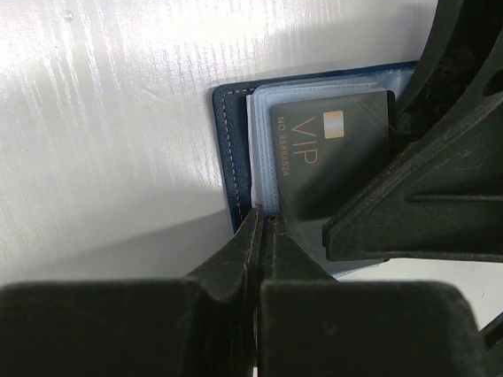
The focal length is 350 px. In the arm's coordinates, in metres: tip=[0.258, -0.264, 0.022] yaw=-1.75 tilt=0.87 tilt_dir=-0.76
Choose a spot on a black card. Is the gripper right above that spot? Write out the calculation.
Black card: at (341, 159)
Where the gripper would land: (263, 216)
Error right in the image ≈ 0.025 m
Error up in the image ≈ 0.027 m
Image right, in the arm's axes = (cos(yaw), sin(yaw)) = (cos(-1.75), sin(-1.75)) = (-0.178, -0.984)
Image up, in the arm's axes = (-sin(yaw), cos(yaw)) = (0.984, -0.178)
Move = error right * image right + error up * image up = 0.025 * (-0.178, -0.984) + 0.027 * (0.984, -0.178) = (0.022, -0.029) m
Target = tip + move = (0.258, -0.264) + (0.022, -0.029) = (0.280, -0.293) m
Distance to move = sqrt(0.022^2 + (-0.029)^2) = 0.036 m
Lined up (within 0.02 m)? 0.036 >= 0.02, so no
